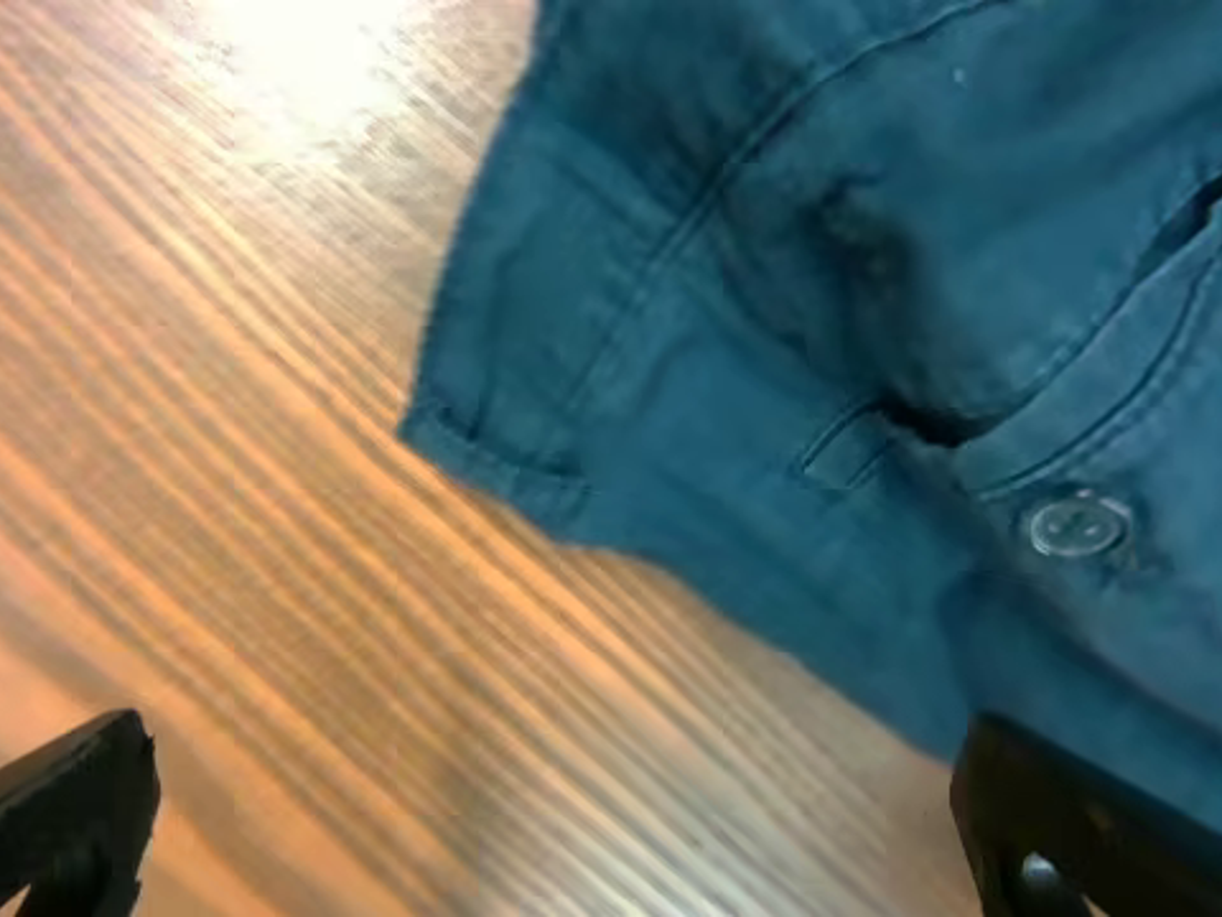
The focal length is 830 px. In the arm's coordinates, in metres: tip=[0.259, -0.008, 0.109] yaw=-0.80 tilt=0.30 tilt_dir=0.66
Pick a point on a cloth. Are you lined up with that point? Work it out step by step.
Cloth: at (1083, 419)
Going straight down, the gripper lands at: (541, 528)
Offset right in the image ~ 0.099 m
Offset up in the image ~ 0.033 m
Image right, in the arm's axes = (cos(yaw), sin(yaw)) = (cos(-0.80), sin(-0.80)) = (0.697, -0.717)
Image up, in the arm's axes = (-sin(yaw), cos(yaw)) = (0.717, 0.697)
Move = offset right * image right + offset up * image up = 0.099 * (0.697, -0.717) + 0.033 * (0.717, 0.697) = (0.093, -0.048) m
New position = tip + move = (0.259, -0.008) + (0.093, -0.048) = (0.352, -0.056) m
Length of the move = sqrt(0.093**2 + (-0.048)**2) = 0.105 m
Lined up (within 0.02 m)? 0.105 >= 0.02, so no
